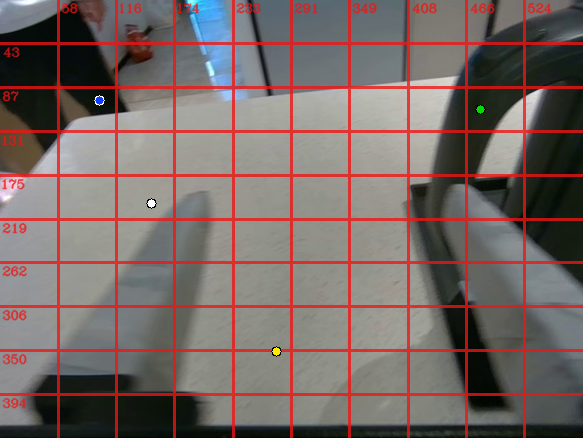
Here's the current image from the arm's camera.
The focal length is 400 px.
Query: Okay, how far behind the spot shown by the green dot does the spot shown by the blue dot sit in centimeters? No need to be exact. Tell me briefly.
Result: 138cm.
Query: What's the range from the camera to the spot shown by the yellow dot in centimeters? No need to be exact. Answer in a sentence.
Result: The depth is 35cm.
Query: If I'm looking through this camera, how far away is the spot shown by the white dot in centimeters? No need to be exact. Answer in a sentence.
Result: The camera is 52cm from the spot shown by the white dot.
